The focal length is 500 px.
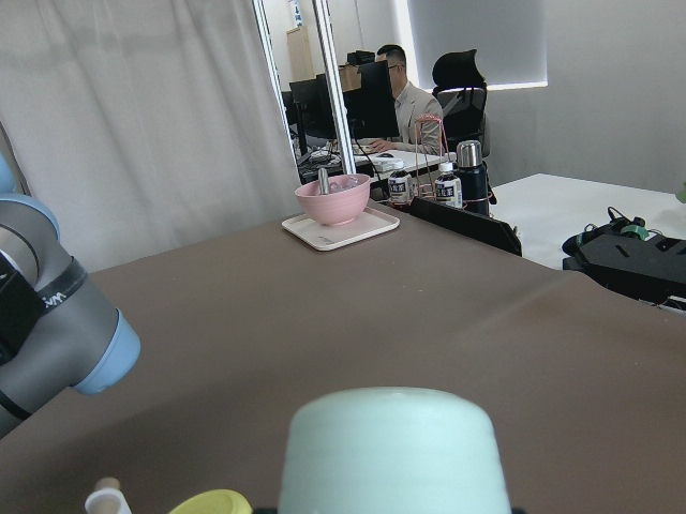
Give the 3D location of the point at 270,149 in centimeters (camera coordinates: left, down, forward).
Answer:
(29.1, -42.0, 195.9)

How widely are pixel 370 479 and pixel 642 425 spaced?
1.587ft

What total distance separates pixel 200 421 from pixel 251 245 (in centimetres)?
67.3

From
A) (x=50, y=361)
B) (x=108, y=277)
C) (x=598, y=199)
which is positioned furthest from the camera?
(x=598, y=199)

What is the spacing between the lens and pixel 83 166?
172.9 cm

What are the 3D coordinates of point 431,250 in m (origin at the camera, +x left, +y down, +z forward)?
(-0.176, -0.011, 0.999)

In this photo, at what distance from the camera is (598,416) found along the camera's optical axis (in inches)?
19.73

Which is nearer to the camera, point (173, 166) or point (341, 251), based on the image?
point (341, 251)

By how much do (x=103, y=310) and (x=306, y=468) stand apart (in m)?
0.414

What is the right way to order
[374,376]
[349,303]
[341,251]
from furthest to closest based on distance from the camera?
[341,251], [349,303], [374,376]

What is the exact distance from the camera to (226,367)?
0.723 meters

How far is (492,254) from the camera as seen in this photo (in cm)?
91.9

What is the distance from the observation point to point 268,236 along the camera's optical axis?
1.297 metres

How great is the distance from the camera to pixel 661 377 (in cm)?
53.5

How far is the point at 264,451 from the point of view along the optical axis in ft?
1.787

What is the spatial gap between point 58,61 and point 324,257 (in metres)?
1.244

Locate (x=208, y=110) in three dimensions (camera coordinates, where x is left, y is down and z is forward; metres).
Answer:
(0.506, -0.540, 1.847)

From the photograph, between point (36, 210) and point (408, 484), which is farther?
point (36, 210)

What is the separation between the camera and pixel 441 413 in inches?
4.62

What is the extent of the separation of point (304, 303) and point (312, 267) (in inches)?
6.68

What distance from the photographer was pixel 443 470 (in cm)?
10.8

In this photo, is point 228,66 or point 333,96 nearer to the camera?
point 333,96

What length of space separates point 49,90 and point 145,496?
159.1 cm
